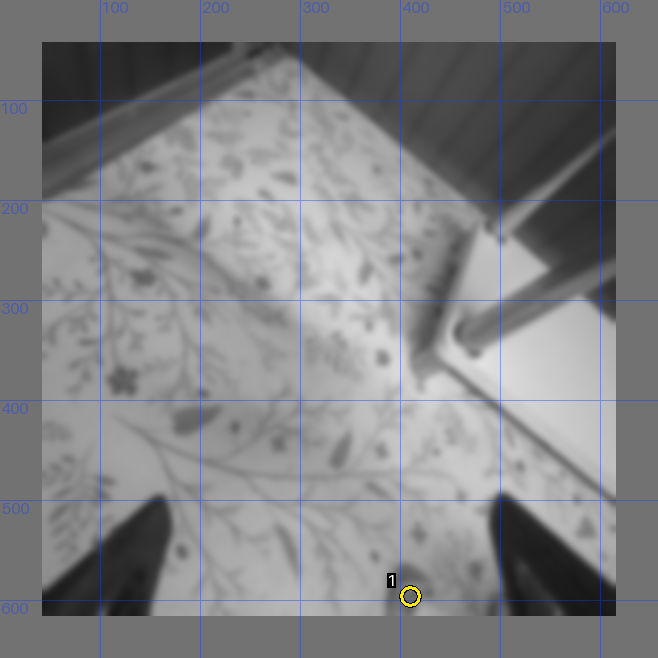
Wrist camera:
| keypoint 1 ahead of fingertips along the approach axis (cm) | 5.3 |
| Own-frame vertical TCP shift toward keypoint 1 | down |
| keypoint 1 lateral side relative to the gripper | right |
